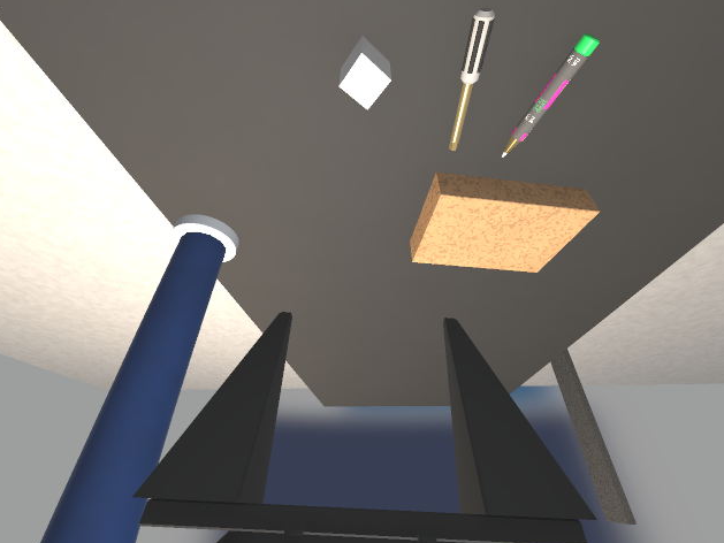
Which is farther away in this picture, the marker @ (553, 89) or the box @ (497, 222)?
That would be the box.
Judging by depth only, is pixel (608, 16) nearer to the viewer than pixel (326, 193)?
yes
From the camera's point of view, is pixel (428, 246) or the block @ (365, 74) farther away?
It's pixel (428, 246).
I'd like the distance from the camera to pixel (581, 430). I need it in m.
Its depth is about 2.02 meters.
Depth check: which is nearer the camera, pixel (257, 300) or the screwdriver @ (472, 66)?
The nearer one is the screwdriver @ (472, 66).
